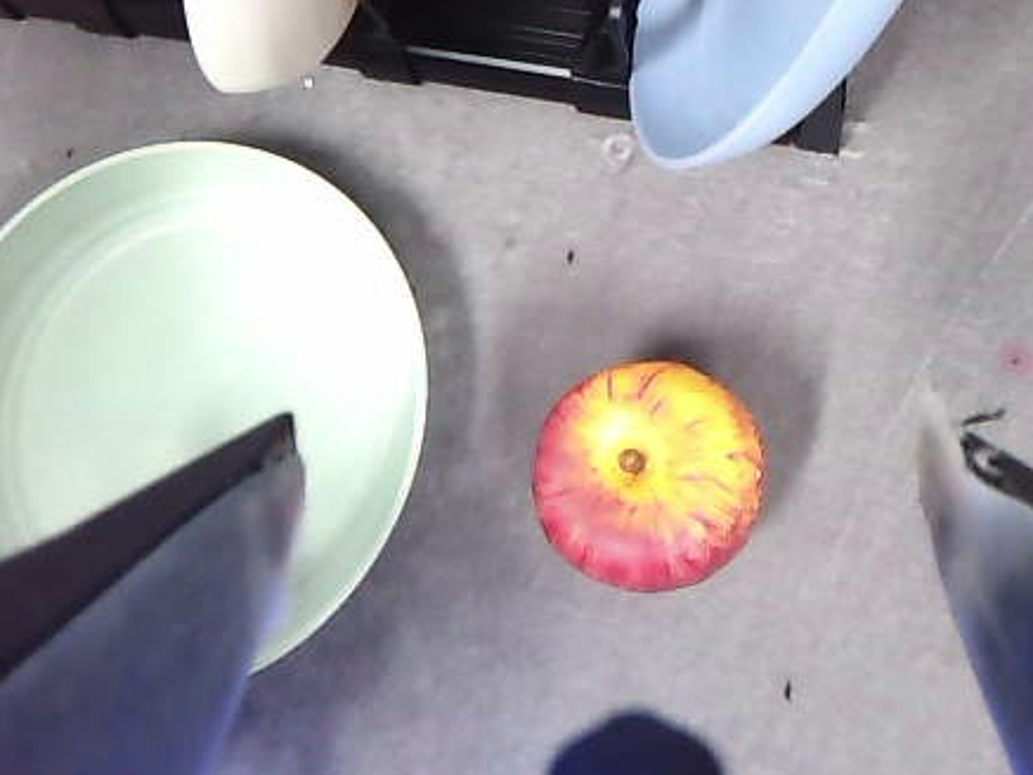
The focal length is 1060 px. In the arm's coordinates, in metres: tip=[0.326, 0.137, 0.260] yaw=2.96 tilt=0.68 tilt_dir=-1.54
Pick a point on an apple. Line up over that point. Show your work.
Apple: at (651, 452)
Where the gripper would land: (716, 509)
Offset right in the image ≈ -0.019 m
Offset up in the image ≈ 0.016 m
Image right, in the arm's axes = (cos(yaw), sin(yaw)) = (cos(2.96), sin(2.96)) = (-0.984, 0.181)
Image up, in the arm's axes = (-sin(yaw), cos(yaw)) = (-0.181, -0.984)
Move = offset right · image right + offset up · image up = -0.019 · (-0.984, 0.181) + 0.016 · (-0.181, -0.984) = (0.016, -0.019) m
Goal = tip + move = (0.326, 0.137) + (0.016, -0.019) = (0.342, 0.118) m
Distance to move = √(0.016² + (-0.019)²) = 0.025 m
Lined up before the move (within 0.02 m)? 0.025 ≥ 0.02, so no
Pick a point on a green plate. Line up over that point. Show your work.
Green plate: at (192, 289)
Where the gripper would land: (716, 509)
Offset right in the image ≈ -0.206 m
Offset up in the image ≈ 0.084 m
Image right, in the arm's axes = (cos(yaw), sin(yaw)) = (cos(2.96), sin(2.96)) = (-0.984, 0.181)
Image up, in the arm's axes = (-sin(yaw), cos(yaw)) = (-0.181, -0.984)
Move = offset right · image right + offset up · image up = -0.206 · (-0.984, 0.181) + 0.084 · (-0.181, -0.984) = (0.188, -0.120) m
Goal = tip + move = (0.326, 0.137) + (0.188, -0.120) = (0.514, 0.017) m
Distance to move = √(0.188² + (-0.120)²) = 0.223 m
Lined up before the move (within 0.02 m)? 0.223 ≥ 0.02, so no
